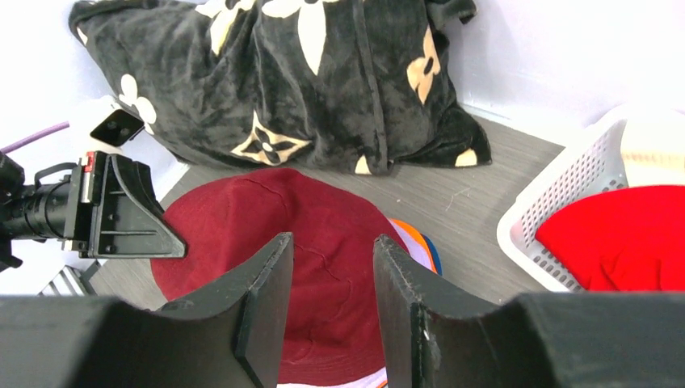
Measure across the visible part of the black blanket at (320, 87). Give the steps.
Real size ≈ 58.7 cm
Edges: (112, 87), (452, 87)
Size in pixels = 452 − 112 = 340 px
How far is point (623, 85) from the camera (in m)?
0.44
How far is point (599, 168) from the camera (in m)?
0.47
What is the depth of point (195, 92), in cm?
52.7
